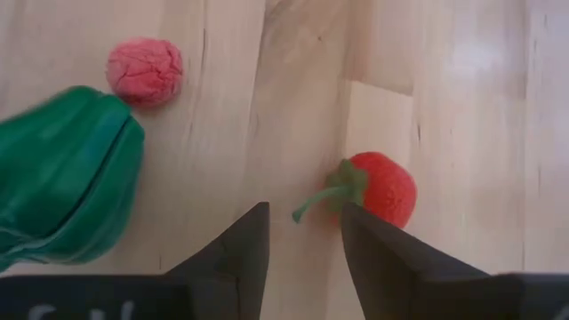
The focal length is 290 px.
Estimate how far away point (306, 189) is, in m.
0.143
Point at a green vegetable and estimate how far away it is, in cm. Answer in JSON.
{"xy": [66, 181], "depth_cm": 7.9}
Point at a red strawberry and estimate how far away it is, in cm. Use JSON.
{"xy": [383, 188], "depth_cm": 12.3}
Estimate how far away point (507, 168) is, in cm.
18.6
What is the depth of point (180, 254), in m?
0.125
